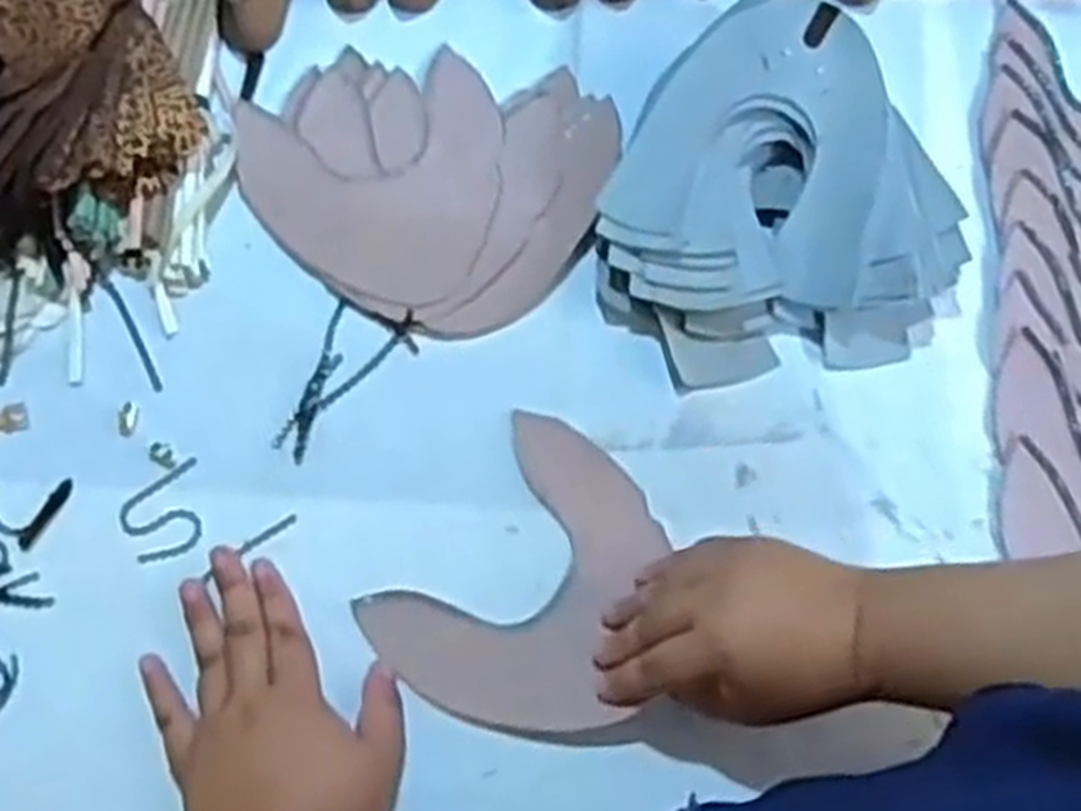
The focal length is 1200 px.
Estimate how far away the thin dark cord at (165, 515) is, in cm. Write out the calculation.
Opposite edges: (167, 465), (166, 560)
Real size ~ 5.3 cm
Size in the image = sqrt((167 - 166)**2 + (560 - 465)**2) = 95 px
Depth = focal length * real size / size in the image = 1200 * 5.3 / 95 = 66.9 cm
